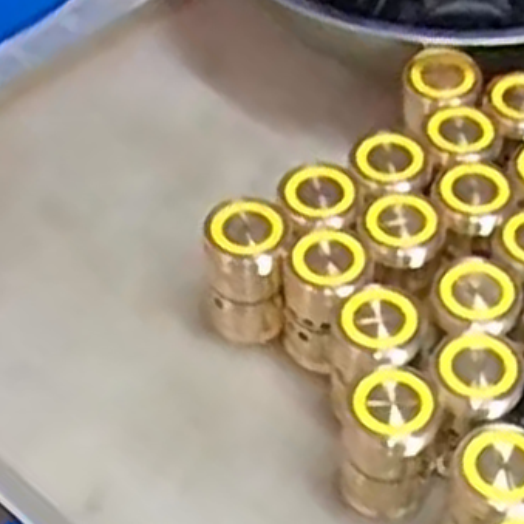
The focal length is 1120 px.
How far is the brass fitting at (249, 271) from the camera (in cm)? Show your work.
Edge pixels: (244, 198), (244, 346)
Physical size ≈ 6.8 cm
Size in pixels = 346 − 198 = 148 px
Depth = focal length × physical size ÷ size in pixels = 1120 × 6.8 ÷ 148 = 51.5 cm
